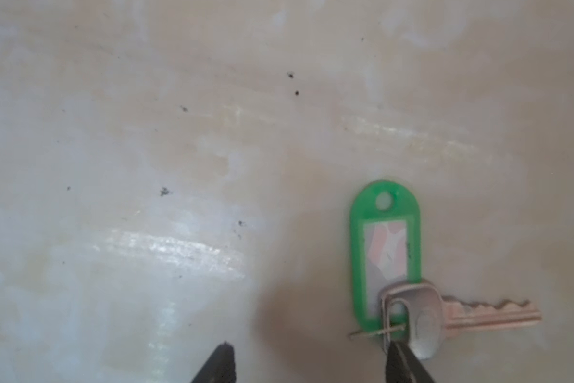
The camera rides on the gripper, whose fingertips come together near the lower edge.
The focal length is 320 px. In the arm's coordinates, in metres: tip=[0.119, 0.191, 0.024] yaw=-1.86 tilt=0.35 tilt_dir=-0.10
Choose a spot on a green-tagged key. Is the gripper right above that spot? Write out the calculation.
Green-tagged key: at (426, 319)
Spot straight below the gripper: (309, 329)
Offset right in the picture ≈ 0.038 m
Offset up in the picture ≈ 0.004 m
Picture right, in the arm's axes = (cos(yaw), sin(yaw)) = (cos(-1.86), sin(-1.86)) = (-0.285, -0.958)
Picture up, in the arm's axes = (-sin(yaw), cos(yaw)) = (0.958, -0.285)
Move = offset right × picture right + offset up × picture up = 0.038 × (-0.285, -0.958) + 0.004 × (0.958, -0.285) = (-0.007, -0.038) m
Goal = tip + move = (0.119, 0.191) + (-0.007, -0.038) = (0.112, 0.153) m
Distance to move = √((-0.007)² + (-0.038)²) = 0.039 m
Lined up (within 0.02 m)? 0.039 ≥ 0.02, so no
